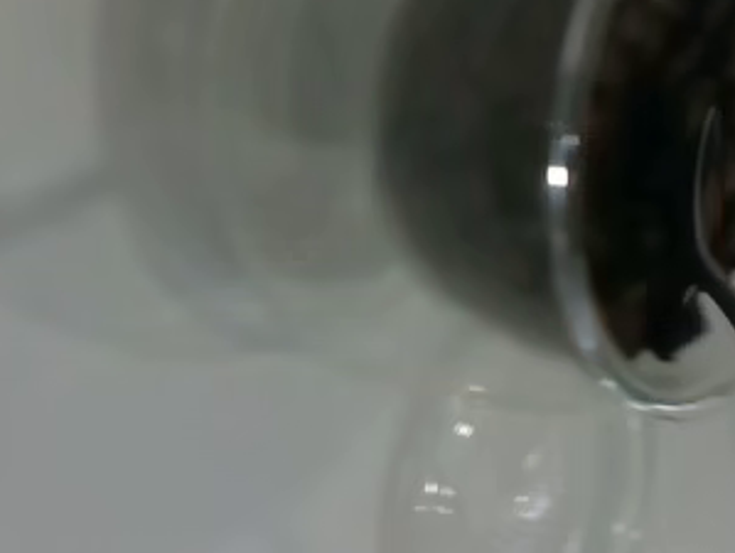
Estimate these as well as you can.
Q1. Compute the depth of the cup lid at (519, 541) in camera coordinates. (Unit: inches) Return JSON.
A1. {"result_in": 13.7}

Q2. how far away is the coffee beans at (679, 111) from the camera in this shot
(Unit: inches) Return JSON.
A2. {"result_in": 8.8}

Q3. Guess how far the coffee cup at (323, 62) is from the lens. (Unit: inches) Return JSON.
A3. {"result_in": 10.9}

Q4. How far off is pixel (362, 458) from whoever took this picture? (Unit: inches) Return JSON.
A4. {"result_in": 11.9}

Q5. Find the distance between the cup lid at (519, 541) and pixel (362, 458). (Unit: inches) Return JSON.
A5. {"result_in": 2.5}

